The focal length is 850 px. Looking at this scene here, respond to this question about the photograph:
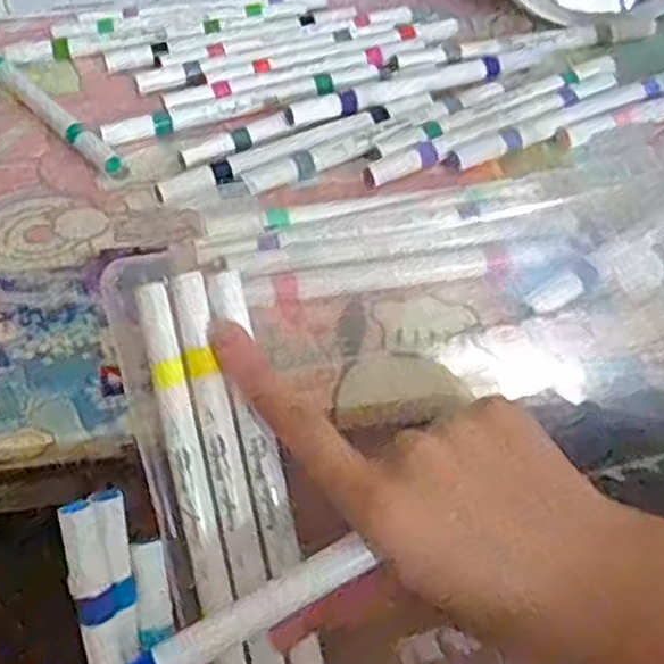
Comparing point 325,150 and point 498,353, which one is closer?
point 498,353

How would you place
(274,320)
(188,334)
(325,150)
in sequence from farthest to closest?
(325,150) > (274,320) > (188,334)

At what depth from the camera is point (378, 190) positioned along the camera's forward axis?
1.397 ft

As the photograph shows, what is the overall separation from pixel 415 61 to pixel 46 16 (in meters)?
0.24

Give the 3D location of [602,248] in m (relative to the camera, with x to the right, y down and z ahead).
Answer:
(0.122, -0.039, 0.404)

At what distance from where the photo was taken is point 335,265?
0.39 metres

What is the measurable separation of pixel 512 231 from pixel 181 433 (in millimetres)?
183

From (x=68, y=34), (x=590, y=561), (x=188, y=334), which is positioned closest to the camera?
(x=590, y=561)

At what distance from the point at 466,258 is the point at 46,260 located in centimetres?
19.6

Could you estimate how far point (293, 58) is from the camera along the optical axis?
0.50 metres

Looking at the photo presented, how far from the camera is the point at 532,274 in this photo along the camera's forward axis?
1.283 feet

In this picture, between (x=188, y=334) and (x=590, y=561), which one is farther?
(x=188, y=334)

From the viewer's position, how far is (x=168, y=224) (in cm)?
40.8

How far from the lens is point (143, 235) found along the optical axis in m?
0.41

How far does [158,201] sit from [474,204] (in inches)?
6.07

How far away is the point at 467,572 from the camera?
287 mm

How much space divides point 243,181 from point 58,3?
234 millimetres

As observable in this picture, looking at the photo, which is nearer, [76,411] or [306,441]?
[306,441]

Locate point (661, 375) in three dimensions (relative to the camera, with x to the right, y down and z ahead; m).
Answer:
(0.134, 0.017, 0.371)

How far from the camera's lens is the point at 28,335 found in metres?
0.36

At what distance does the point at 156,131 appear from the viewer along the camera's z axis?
45.5 centimetres

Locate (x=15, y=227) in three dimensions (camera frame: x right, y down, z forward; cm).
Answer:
(-15.7, -5.1, 40.8)

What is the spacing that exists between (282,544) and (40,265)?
172mm
